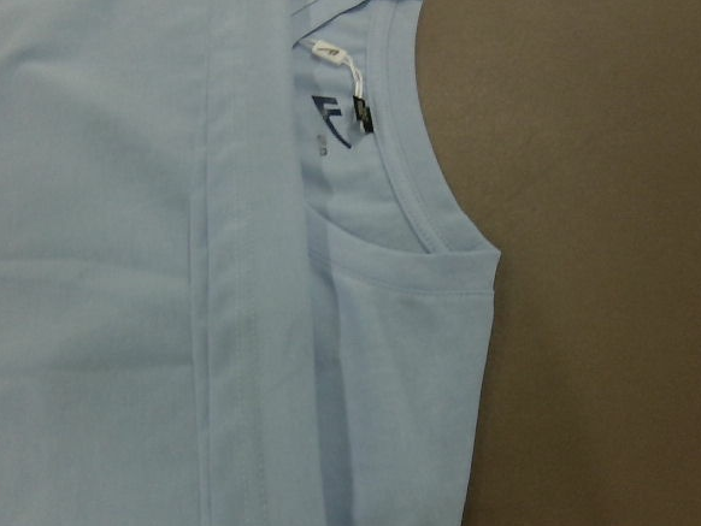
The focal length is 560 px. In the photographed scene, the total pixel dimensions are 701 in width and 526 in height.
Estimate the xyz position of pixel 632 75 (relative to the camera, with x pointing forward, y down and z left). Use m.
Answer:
(0.283, -0.095, -0.142)

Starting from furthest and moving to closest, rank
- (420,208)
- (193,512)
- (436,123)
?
1. (436,123)
2. (420,208)
3. (193,512)

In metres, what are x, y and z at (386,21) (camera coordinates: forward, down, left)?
(0.301, -0.131, -0.019)

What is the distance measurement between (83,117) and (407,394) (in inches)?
8.22

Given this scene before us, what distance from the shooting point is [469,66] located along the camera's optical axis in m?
0.288

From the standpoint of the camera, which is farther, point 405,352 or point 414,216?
point 414,216

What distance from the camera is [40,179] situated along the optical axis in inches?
10.39

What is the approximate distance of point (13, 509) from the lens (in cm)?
20.4

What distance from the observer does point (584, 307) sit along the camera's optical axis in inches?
9.19

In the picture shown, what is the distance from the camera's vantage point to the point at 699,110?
273 mm

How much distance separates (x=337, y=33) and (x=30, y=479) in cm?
25.1

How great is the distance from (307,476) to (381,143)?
0.153 m

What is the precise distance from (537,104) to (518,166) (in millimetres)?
39

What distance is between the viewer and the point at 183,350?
0.228m

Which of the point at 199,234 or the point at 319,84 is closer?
the point at 199,234

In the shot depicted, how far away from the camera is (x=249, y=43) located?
0.296 metres

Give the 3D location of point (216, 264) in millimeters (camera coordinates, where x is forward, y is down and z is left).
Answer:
(243, 1, 59)

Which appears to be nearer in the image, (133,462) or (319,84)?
(133,462)

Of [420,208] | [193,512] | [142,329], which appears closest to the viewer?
[193,512]

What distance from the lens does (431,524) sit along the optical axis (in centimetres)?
19.9

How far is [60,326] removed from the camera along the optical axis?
0.233 m

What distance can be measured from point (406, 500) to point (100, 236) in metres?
0.173

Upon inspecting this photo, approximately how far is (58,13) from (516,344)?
0.982 ft
